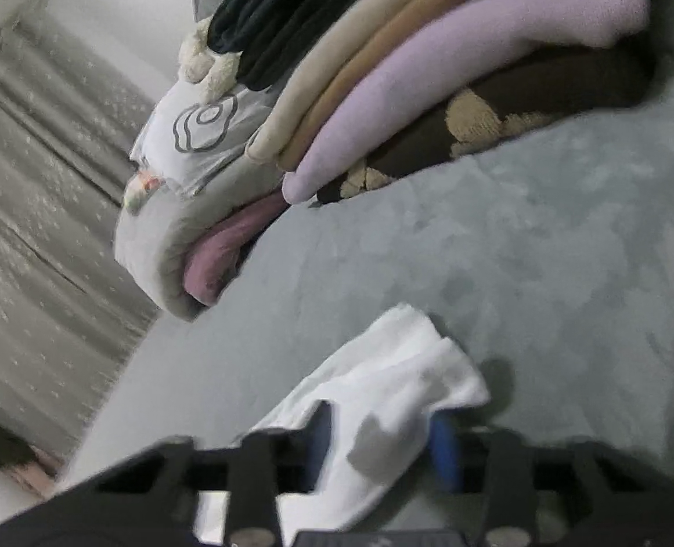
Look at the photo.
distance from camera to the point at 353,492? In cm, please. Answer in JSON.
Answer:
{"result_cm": 13.4}
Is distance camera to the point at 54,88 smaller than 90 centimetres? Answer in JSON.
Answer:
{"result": false}
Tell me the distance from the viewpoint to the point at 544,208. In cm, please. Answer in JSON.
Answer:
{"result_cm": 17.9}
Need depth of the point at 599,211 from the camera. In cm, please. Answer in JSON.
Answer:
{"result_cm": 15.0}
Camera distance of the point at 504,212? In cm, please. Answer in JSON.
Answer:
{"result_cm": 20.1}
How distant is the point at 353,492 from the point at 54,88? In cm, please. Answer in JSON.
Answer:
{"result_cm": 303.8}
